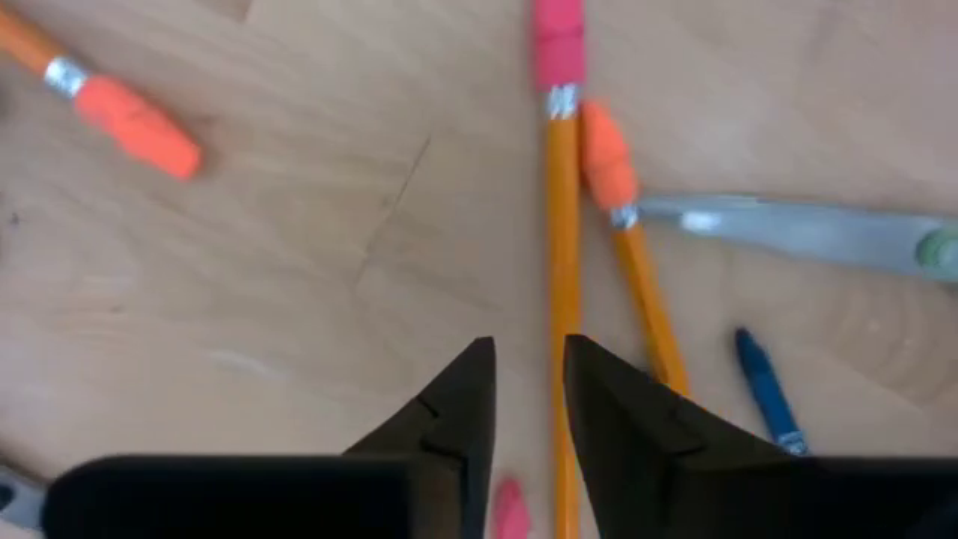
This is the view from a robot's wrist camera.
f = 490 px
To pick up the orange-red eraser at (114, 110), how wide is it across?
Around 12 millimetres.

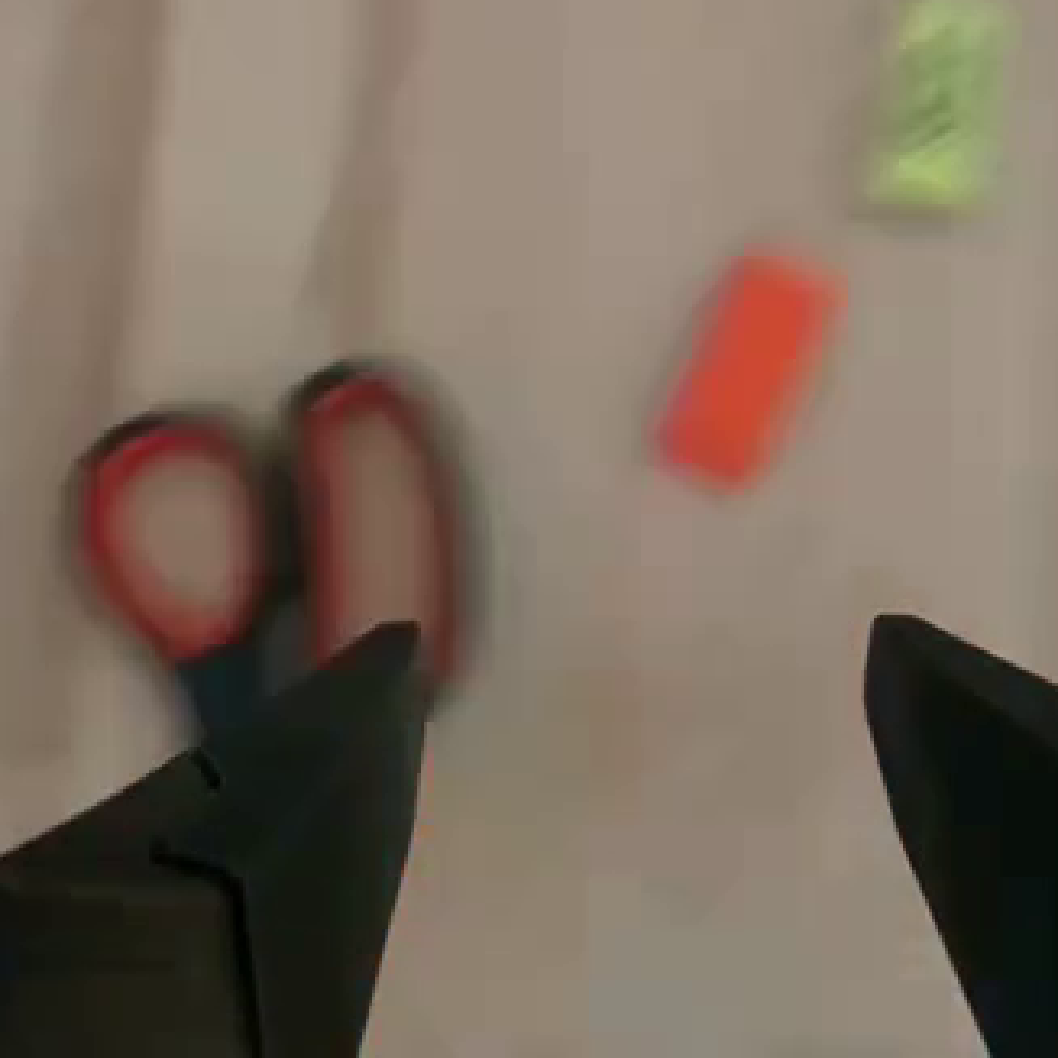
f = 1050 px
To pick up the red eraser at (749, 373), how wide is it across?
Around 23 millimetres.

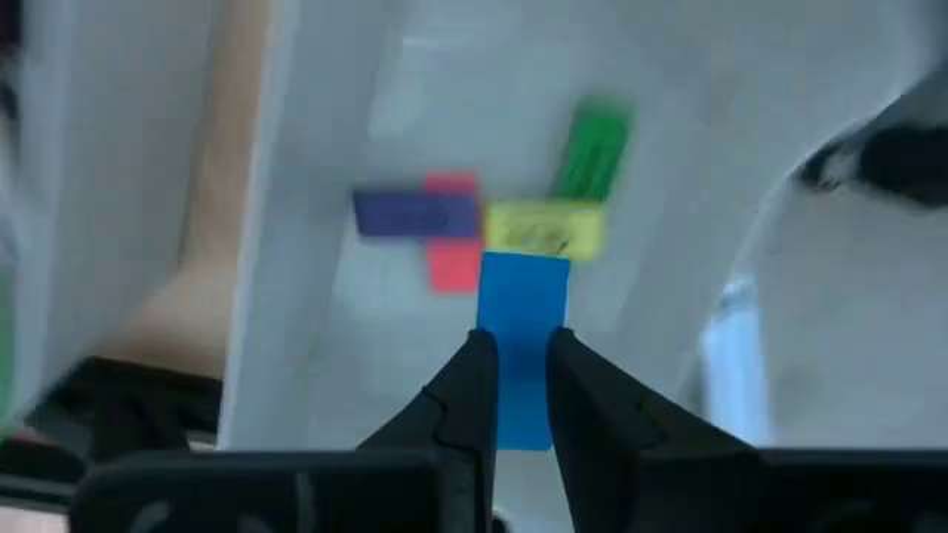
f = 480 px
To pick up the small blue eraser at (396, 213), how wide is it across?
Around 18 millimetres.

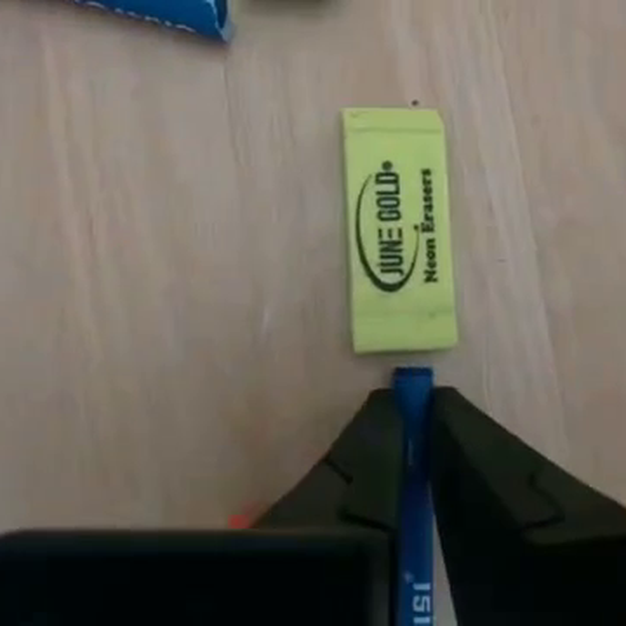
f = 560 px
To pick up the yellow eraser at (397, 183), how wide is it across?
Around 17 millimetres.

